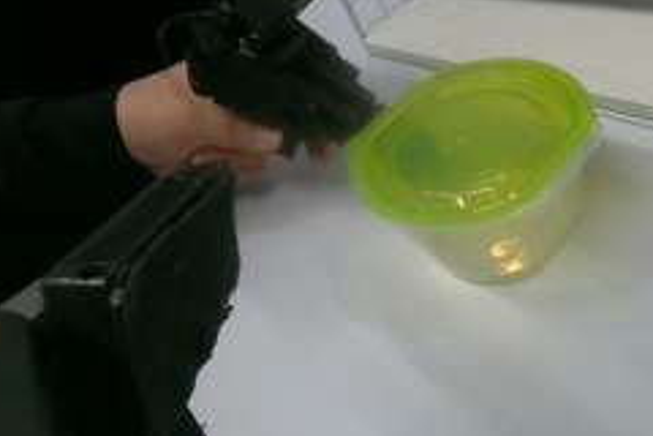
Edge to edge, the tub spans 10.1 cm.
